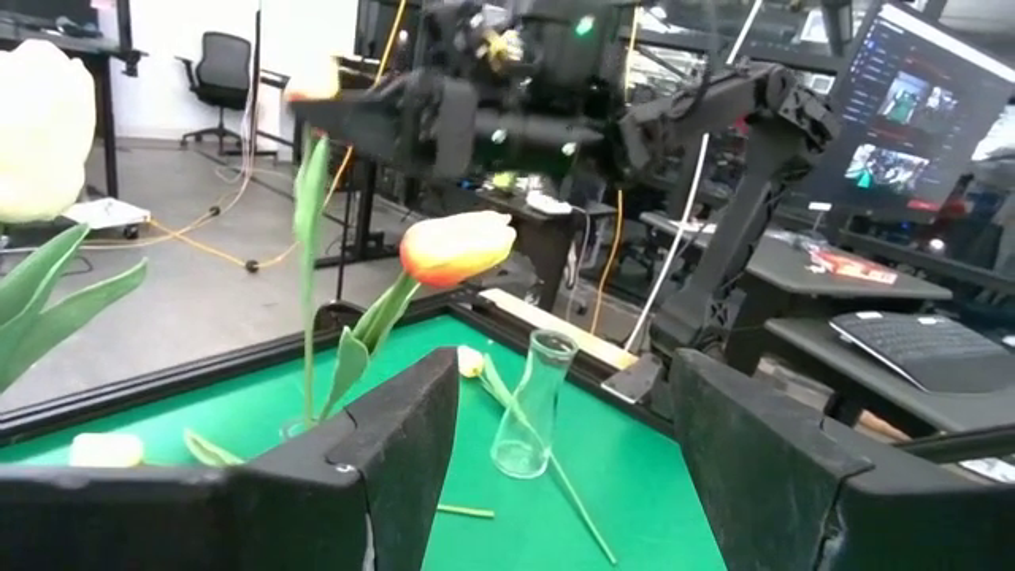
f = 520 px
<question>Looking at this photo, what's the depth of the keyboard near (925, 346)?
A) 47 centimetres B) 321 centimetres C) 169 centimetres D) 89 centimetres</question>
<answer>D</answer>
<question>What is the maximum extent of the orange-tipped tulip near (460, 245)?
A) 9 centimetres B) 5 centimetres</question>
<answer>B</answer>
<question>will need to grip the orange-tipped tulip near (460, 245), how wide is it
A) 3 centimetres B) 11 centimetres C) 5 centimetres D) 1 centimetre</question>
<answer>A</answer>
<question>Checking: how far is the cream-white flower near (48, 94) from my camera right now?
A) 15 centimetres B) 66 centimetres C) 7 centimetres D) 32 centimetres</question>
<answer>A</answer>
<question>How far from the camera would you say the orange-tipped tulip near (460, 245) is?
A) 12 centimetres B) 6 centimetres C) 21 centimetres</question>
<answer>C</answer>
